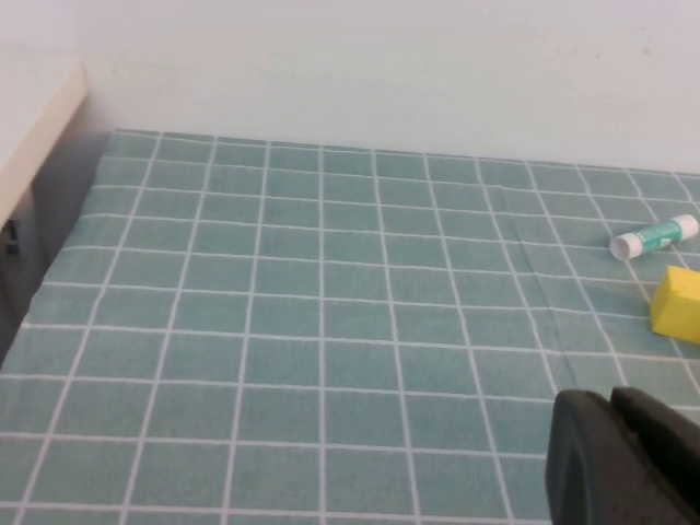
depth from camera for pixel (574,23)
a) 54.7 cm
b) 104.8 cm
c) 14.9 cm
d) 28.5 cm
a
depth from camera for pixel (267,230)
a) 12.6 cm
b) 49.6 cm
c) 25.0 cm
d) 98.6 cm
b
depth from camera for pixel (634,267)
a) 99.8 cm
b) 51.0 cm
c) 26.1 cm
b
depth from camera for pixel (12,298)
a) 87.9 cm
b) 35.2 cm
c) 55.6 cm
c
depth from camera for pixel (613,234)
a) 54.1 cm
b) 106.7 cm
a
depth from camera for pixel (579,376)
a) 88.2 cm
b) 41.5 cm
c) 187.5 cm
b
